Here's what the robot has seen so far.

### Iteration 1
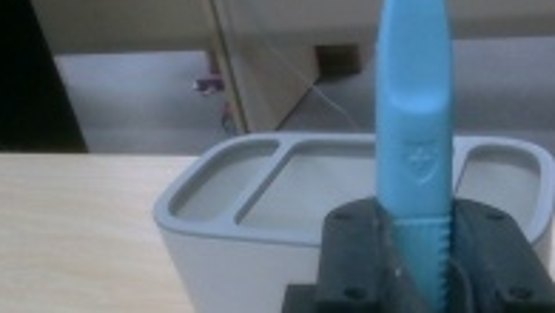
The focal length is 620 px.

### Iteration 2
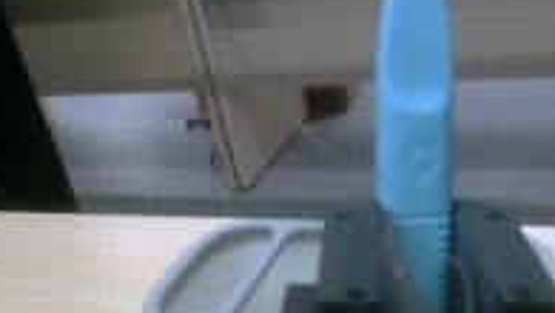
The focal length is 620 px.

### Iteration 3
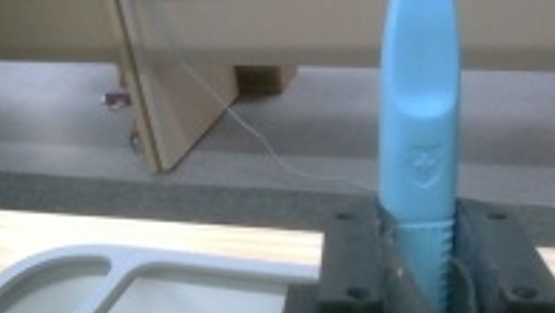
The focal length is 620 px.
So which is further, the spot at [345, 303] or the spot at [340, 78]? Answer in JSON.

{"value": "spot at [340, 78]"}

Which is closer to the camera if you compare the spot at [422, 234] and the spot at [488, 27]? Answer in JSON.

{"value": "spot at [422, 234]"}

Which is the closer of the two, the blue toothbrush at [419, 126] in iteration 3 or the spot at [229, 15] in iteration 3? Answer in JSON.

{"value": "blue toothbrush at [419, 126] in iteration 3"}

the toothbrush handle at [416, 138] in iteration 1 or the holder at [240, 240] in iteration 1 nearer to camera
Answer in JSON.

{"value": "toothbrush handle"}

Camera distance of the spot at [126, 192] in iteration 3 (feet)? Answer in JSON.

{"value_ft": 5.7}

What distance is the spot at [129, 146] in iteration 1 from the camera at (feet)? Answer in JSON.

{"value_ft": 6.9}

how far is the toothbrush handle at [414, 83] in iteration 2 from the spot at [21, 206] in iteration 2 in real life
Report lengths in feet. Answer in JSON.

{"value_ft": 5.3}

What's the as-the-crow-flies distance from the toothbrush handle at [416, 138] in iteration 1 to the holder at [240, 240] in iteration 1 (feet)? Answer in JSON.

{"value_ft": 0.4}

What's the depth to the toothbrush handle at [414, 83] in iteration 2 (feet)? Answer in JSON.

{"value_ft": 0.3}

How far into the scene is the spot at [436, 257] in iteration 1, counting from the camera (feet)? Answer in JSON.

{"value_ft": 0.3}

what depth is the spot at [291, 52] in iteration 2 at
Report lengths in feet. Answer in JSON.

{"value_ft": 5.3}

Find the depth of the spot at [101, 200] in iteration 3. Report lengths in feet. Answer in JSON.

{"value_ft": 5.6}

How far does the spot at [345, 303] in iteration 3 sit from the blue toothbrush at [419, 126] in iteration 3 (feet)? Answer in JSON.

{"value_ft": 0.1}

